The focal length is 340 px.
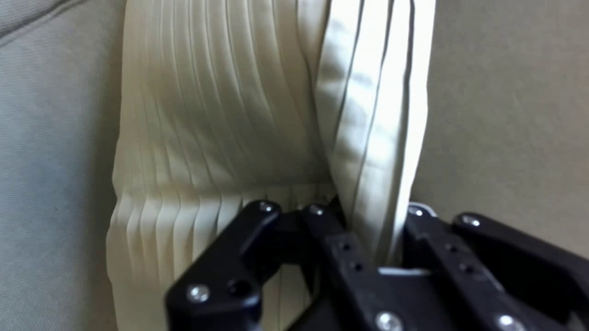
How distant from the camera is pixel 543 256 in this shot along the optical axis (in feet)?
0.331

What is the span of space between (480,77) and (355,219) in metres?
0.257

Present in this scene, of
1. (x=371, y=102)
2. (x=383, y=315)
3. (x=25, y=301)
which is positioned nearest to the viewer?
(x=383, y=315)

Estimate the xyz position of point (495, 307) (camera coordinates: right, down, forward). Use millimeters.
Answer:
(43, 31, 73)

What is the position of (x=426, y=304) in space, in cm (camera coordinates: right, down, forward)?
(3.2, 3.5, 8.4)

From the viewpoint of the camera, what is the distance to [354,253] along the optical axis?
0.094 metres

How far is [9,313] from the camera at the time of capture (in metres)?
0.247

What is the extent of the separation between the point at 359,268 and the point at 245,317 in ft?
0.103

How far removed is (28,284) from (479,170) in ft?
1.329

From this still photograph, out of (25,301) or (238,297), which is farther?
(25,301)

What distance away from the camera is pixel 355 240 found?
0.331 ft

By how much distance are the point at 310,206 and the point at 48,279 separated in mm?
251

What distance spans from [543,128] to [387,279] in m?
0.271

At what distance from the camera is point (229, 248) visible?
0.333 ft

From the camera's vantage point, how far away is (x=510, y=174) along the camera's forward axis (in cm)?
32.5

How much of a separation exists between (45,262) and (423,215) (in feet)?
0.925

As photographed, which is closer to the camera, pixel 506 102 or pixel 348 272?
pixel 348 272

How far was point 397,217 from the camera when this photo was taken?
12.4cm

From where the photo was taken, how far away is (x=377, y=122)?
0.408 ft

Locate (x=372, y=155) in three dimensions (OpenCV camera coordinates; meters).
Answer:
(0.028, -0.004, 0.124)

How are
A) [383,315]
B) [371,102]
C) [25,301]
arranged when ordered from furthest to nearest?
[25,301] > [371,102] > [383,315]

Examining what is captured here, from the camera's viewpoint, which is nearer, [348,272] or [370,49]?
[348,272]

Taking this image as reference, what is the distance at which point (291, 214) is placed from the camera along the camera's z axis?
12.0 centimetres
